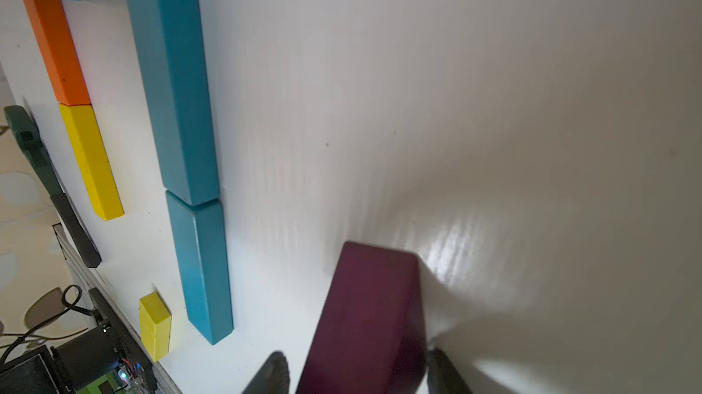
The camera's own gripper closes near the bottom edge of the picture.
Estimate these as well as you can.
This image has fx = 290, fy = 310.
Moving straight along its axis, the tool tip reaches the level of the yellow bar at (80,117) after 153 mm.
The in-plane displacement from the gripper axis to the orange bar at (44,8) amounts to 197 mm to the left and 107 mm up.
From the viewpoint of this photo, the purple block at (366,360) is 83 mm away.
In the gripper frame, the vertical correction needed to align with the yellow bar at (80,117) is 44 mm up.
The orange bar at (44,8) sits 272 mm from the gripper's fingertips.
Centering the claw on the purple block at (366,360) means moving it 3 mm to the right and 14 mm up.
